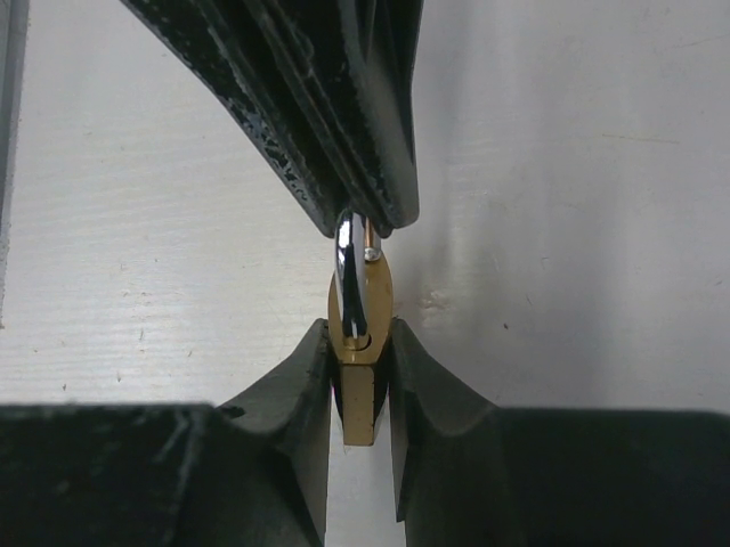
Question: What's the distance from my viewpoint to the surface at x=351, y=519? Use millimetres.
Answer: 158 millimetres

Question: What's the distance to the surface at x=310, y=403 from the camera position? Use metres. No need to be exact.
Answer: 0.09 metres

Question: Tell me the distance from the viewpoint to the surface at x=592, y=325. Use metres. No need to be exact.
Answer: 0.15 metres

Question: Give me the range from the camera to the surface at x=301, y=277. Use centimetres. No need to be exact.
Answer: 17 centimetres

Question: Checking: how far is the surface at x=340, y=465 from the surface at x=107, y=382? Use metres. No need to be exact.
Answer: 0.11 metres

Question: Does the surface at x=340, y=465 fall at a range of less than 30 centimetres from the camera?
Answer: Yes

